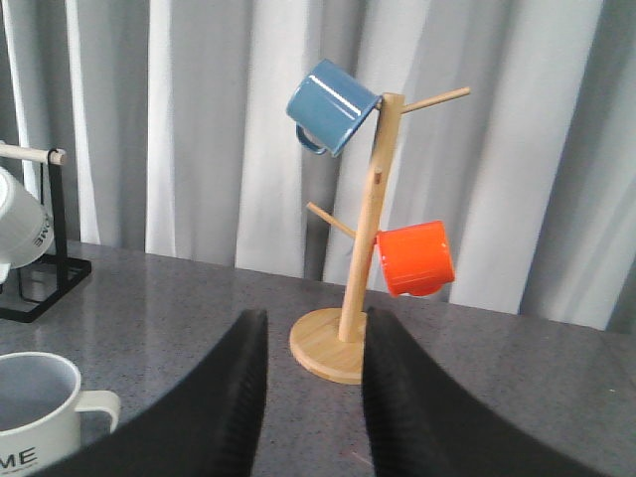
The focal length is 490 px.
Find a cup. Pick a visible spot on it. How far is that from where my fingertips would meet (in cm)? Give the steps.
Where the fingertips would meet: pixel (327, 361), depth ≈ 11.7 cm
Cup: pixel (330, 104), depth ≈ 45.3 cm
Forward = object depth − fingertip depth = 45.3 − 11.7 = 33.6 cm
Right of the fingertips ≈ 1.1 cm
Down from the fingertips ≈ -14.5 cm
Distance = √(forward² + right² + down²) = √(33.6² + 1.1² + (-14.5)²) = 36.6 cm
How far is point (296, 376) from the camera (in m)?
0.514
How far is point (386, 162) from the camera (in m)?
0.470
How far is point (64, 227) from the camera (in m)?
0.585
